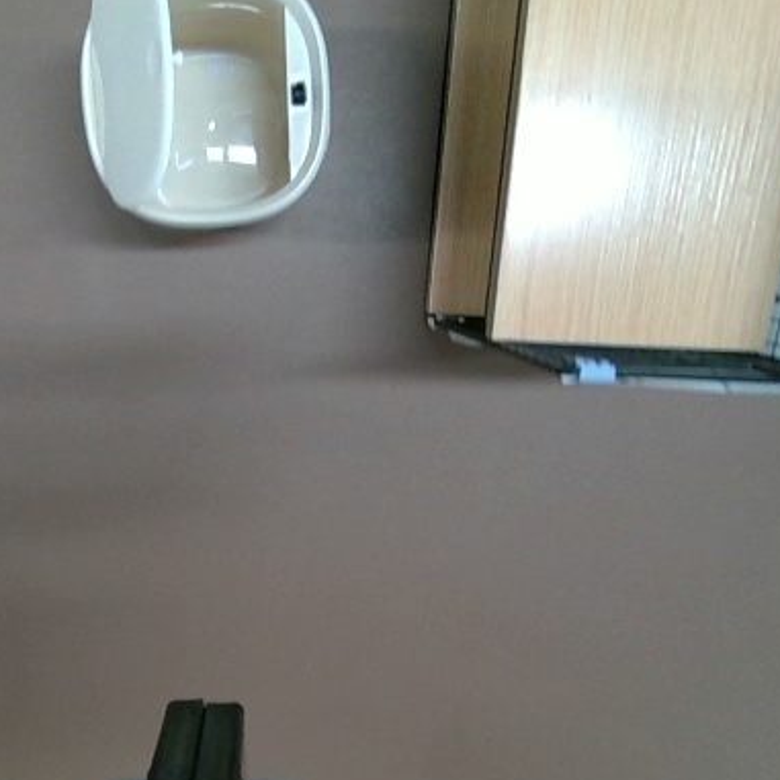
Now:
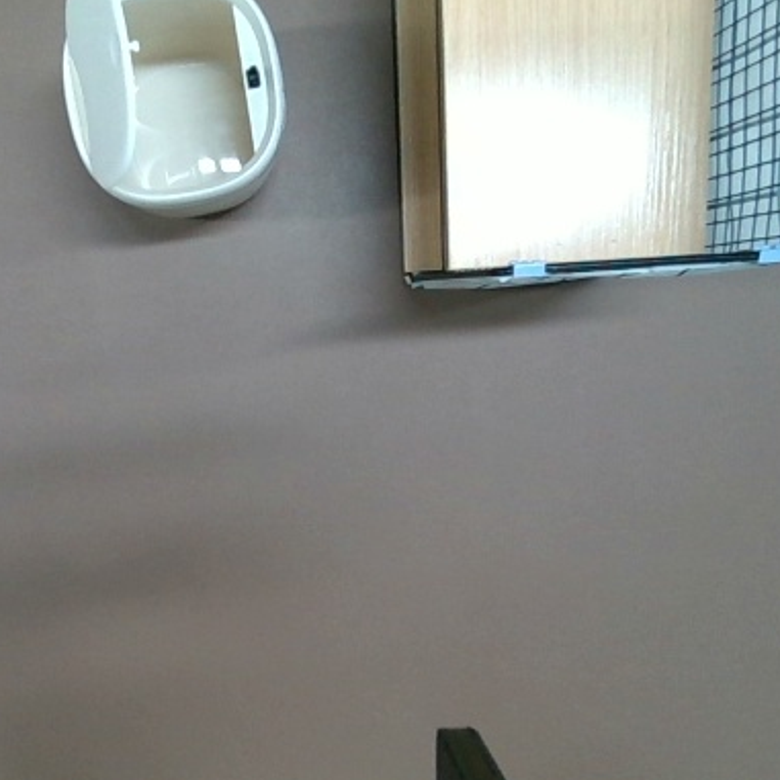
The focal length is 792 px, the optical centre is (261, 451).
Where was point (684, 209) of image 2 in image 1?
[750, 303]
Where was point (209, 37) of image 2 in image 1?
[253, 32]
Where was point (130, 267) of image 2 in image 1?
[129, 271]
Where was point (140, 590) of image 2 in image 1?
[105, 615]
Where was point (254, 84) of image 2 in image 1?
[299, 102]
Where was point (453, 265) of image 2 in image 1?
[496, 328]
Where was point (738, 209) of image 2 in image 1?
out of view
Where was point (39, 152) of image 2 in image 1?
[41, 132]
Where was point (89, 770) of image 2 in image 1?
out of view
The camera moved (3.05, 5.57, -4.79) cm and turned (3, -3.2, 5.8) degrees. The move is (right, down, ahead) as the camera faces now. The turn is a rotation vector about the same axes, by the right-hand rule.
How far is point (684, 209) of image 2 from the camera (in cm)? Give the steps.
Same point in image 1: (750, 303)
Lens distortion: small
Without the rotation = (750, 303) rotated by (-3, 3.2, -5.8) degrees = (792, 289)
Parallax in x = 792 - 684 = 108 px
Pixels from centre = 792 - 261 = 531 px
Depth = (focal length · move right - pixels from centre · move ahead) / parallax = (792 · 3.05 - 531 · (-4.79)) / 108 = (2415.6 - (-2543.49)) / 108 = 4959.09 / 108 = 45.9 cm
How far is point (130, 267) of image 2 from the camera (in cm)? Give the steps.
Same point in image 1: (129, 271)
Lens distortion: small
Without the rotation = (129, 271) rotated by (-3, 3.2, -5.8) degrees = (160, 327)
Parallax in y = 327 - 267 = 60 px
Pixels from centre = 327 - 451 = -124 px
Depth = (focal length · move down - pixels from centre · move ahead) / parallax = (792 · 5.57 - (-124) · (-4.79)) / 60 = (4411.44 - 593.96) / 60 = 3817.48 / 60 = 63.6 cm
